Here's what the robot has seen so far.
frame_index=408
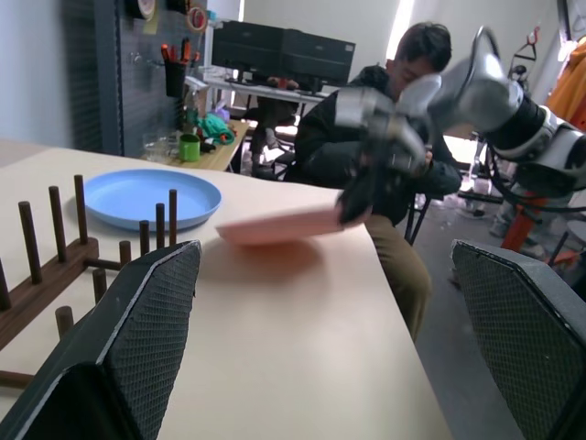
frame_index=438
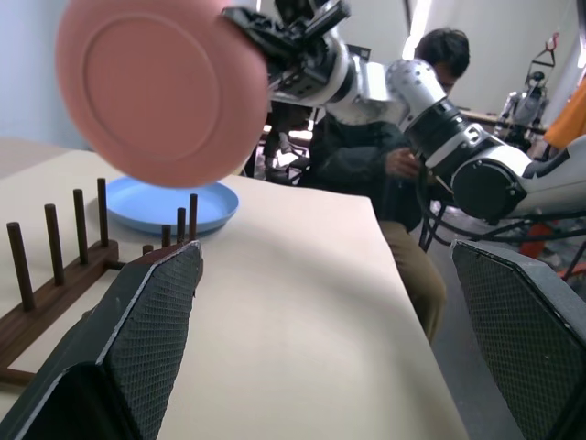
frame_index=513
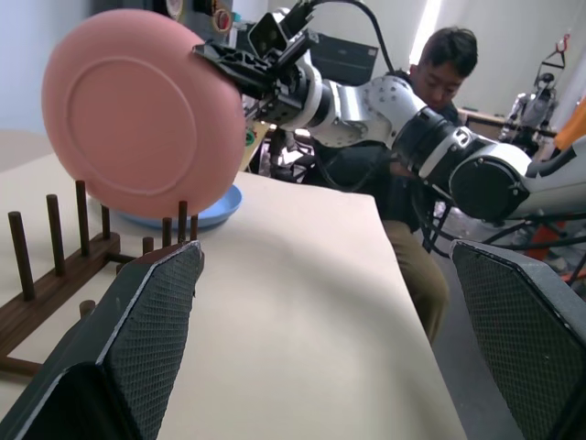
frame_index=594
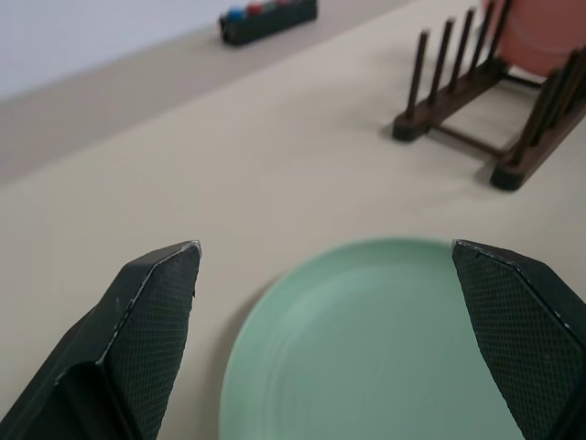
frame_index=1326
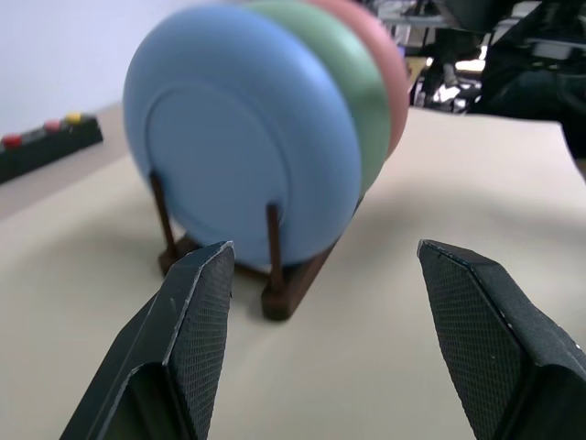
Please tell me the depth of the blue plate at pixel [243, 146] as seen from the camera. approximately 0.211 meters
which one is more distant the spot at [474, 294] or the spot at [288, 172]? the spot at [288, 172]
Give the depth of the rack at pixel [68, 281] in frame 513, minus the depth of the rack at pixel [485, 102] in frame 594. -0.069 meters
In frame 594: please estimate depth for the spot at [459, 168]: approximately 0.318 meters
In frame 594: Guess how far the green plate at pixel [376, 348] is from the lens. approximately 0.203 meters
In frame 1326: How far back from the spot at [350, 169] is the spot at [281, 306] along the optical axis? approximately 0.050 meters
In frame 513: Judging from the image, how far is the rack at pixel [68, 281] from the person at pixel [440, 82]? approximately 1.025 meters
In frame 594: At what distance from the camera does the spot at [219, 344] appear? approximately 0.212 meters
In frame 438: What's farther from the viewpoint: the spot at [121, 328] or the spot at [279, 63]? the spot at [279, 63]
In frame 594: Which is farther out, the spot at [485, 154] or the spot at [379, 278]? the spot at [485, 154]
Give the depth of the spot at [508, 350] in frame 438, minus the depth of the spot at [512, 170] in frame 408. -0.369 meters
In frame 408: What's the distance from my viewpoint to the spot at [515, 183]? approximately 0.457 meters
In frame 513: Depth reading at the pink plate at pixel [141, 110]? approximately 0.311 meters
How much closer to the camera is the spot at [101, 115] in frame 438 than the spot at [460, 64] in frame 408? 0.100 meters
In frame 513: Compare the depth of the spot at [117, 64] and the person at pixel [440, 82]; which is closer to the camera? the spot at [117, 64]
